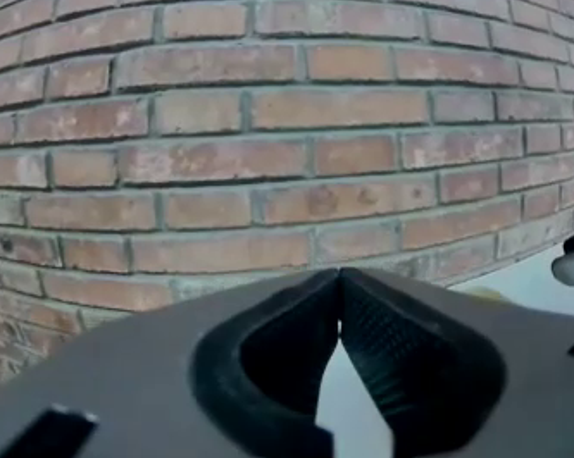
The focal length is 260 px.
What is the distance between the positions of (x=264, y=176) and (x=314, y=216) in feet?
0.253

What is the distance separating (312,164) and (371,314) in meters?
0.232

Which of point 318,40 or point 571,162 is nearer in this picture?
point 318,40

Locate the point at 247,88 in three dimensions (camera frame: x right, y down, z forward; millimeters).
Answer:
(-51, -157, 270)

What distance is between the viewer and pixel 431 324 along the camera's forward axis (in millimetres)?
68

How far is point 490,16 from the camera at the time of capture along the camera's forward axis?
227 mm

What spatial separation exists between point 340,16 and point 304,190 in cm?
22.4

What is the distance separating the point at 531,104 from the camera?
273mm

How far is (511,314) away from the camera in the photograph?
6.4 centimetres

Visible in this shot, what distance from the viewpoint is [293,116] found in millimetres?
280

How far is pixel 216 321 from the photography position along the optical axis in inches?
3.17

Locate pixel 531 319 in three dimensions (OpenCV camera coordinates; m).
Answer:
(0.067, 0.032, 0.058)

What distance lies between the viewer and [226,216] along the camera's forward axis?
1.045ft

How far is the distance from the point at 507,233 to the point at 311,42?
42.4 centimetres

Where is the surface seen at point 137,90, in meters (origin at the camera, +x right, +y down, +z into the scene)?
(-0.188, -0.152, 0.269)

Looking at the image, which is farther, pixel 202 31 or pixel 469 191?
pixel 469 191

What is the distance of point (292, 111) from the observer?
0.913ft

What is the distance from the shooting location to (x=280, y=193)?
31.1cm

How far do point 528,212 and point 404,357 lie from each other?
1.475 feet

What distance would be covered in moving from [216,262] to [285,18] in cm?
31.3
